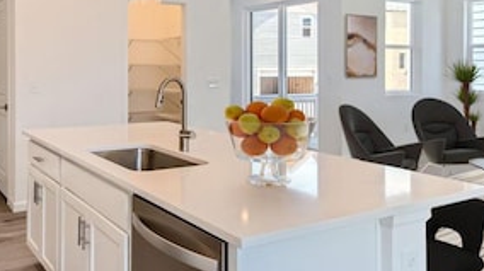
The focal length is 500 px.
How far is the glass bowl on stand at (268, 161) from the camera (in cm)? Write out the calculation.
Opposite edges: (229, 135), (312, 135)
Real span ≈ 28.3 cm
Span in pixels = 312 - 229 = 83 px
Distance from the camera = focal length × real span / span in pixels = 500 × 28.3 / 83 = 170.5 cm
